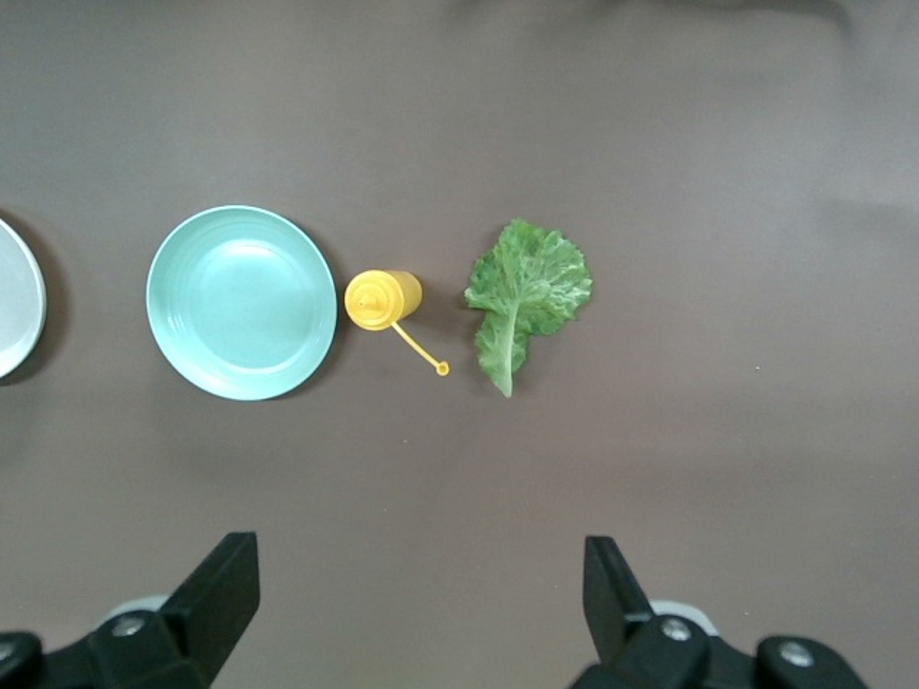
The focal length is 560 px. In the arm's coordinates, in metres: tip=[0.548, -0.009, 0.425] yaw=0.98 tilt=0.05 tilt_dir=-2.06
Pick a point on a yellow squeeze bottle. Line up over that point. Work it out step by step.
Yellow squeeze bottle: pixel (381, 297)
Spot straight below the gripper: (468, 354)
Gap right in the picture ≈ -0.063 m
Gap up in the picture ≈ 0.066 m
Picture right, in the arm's axes = (cos(yaw), sin(yaw)) = (cos(0.98), sin(0.98)) = (0.557, 0.830)
Picture up, in the arm's axes = (-sin(yaw), cos(yaw)) = (-0.830, 0.557)
Move = gap right · picture right + gap up · picture up = -0.063 · (0.557, 0.830) + 0.066 · (-0.830, 0.557) = (-0.090, -0.016) m
New position = tip + move = (0.548, -0.009) + (-0.090, -0.016) = (0.458, -0.025) m
Distance to move = √((-0.090)² + (-0.016)²) = 0.091 m
Lined up before the move (within 0.02 m)? 0.091 ≥ 0.02, so no
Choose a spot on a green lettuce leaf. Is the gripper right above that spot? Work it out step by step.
Green lettuce leaf: pixel (532, 283)
Spot straight below the gripper: (468, 354)
Gap right in the picture ≈ 0.064 m
Gap up in the picture ≈ 0.074 m
Picture right, in the arm's axes = (cos(yaw), sin(yaw)) = (cos(0.98), sin(0.98)) = (0.557, 0.830)
Picture up, in the arm's axes = (-sin(yaw), cos(yaw)) = (-0.830, 0.557)
Move = gap right · picture right + gap up · picture up = 0.064 · (0.557, 0.830) + 0.074 · (-0.830, 0.557) = (-0.026, 0.094) m
New position = tip + move = (0.548, -0.009) + (-0.026, 0.094) = (0.522, 0.085) m
Distance to move = √((-0.026)² + 0.094²) = 0.098 m
Lined up (within 0.02 m)? 0.098 ≥ 0.02, so no
